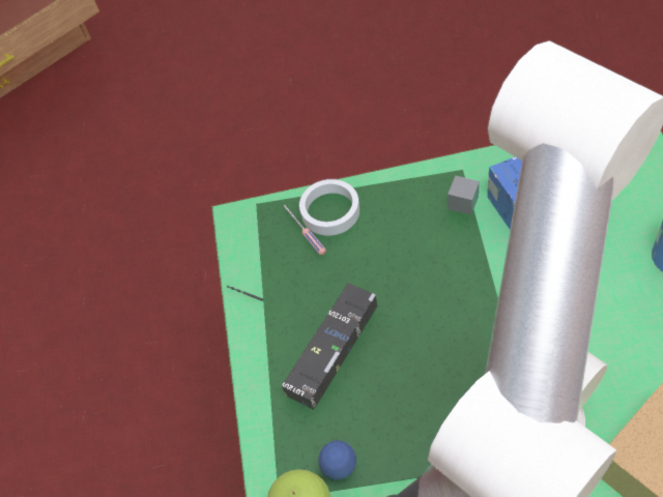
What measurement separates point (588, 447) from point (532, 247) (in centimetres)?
11.9

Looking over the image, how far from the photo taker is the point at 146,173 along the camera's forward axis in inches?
100.25

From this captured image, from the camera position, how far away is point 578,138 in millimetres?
479

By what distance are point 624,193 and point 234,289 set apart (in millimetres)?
621

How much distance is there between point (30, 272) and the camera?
237.9cm

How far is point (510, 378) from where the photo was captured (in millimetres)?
473

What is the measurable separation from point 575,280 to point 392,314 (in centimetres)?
70.6

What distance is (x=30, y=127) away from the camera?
107.39 inches

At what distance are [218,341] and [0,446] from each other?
1.995ft

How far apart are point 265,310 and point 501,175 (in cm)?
40.6

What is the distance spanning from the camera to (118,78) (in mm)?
2816

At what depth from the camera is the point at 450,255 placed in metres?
1.219

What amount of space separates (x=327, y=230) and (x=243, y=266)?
14.2 centimetres

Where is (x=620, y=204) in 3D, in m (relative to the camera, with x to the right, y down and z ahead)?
(0.445, -0.068, 1.236)

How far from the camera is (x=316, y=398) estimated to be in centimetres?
109.4

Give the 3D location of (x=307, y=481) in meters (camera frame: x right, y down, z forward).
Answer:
(-0.030, 0.283, 0.977)

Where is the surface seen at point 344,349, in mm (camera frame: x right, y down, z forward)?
(18, 141, 1123)

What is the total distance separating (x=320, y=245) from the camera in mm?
1242
